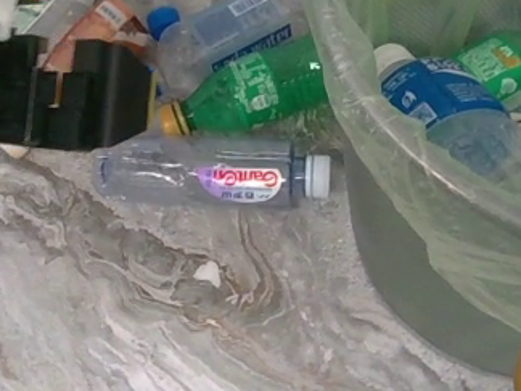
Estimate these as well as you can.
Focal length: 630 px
- What distance along the pointing axis separates the jaws from the orange cap seen at [172, 119]? Report lengths in inches. Roughly is fine. Digits only.
= 15
- How far am I from the bin seen at [439, 269], measured at the fingertips? Report lengths in inches. Roughly is fine. Digits only.
= 7
- Identify the one nearer the gripper fingertips: the purple label seen at [216, 177] or the blue-labelled bottle seen at [439, 102].
= blue-labelled bottle
- how much left or right till im lined up with the orange cap seen at [172, 119]
Report lengths in inches. Roughly is fine. Digits only. Positive means right.
= -1
